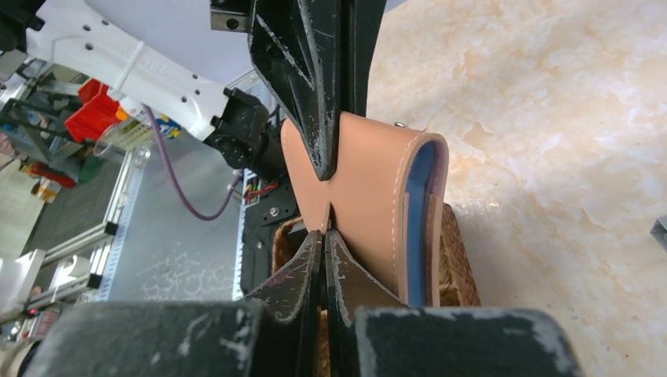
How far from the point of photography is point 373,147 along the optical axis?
108mm

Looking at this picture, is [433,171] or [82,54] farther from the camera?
[82,54]

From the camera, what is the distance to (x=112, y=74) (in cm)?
36.9

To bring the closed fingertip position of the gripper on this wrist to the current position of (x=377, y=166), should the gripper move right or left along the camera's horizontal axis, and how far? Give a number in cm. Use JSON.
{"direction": "right", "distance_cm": 1.8}

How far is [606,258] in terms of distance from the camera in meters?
0.287

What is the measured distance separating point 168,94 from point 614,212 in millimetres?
472

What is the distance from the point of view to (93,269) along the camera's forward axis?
733mm

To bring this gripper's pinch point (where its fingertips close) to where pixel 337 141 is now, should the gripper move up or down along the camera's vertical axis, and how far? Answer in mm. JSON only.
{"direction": "up", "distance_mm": 40}

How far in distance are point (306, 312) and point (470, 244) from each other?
31.9 centimetres

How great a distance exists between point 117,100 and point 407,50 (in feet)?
2.037

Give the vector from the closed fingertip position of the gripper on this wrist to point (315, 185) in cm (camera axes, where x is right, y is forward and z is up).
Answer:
(-0.5, 0.7, 2.3)

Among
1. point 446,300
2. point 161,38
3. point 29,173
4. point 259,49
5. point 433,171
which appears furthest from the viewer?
point 29,173

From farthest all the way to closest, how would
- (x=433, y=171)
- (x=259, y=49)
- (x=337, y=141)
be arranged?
1. (x=259, y=49)
2. (x=337, y=141)
3. (x=433, y=171)

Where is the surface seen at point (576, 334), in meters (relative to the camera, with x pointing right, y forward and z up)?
(0.199, 0.275, -0.118)

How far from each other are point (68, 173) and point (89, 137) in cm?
336.7

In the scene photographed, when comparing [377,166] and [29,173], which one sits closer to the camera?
[377,166]

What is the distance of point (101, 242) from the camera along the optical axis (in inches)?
30.07

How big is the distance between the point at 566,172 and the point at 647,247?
90 millimetres

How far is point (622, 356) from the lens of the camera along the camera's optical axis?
256mm

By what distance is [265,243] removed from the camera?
495mm

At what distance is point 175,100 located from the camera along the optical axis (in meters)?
0.401

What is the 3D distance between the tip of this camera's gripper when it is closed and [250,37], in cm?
10.2

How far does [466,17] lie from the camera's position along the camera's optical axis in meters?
0.494

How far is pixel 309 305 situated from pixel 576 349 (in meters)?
0.298

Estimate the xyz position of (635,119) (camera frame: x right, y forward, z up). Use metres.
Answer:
(0.288, 0.321, 0.068)

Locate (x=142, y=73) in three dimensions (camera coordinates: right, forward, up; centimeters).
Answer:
(-21.5, 37.9, 13.2)

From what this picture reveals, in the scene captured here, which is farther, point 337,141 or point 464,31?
point 464,31
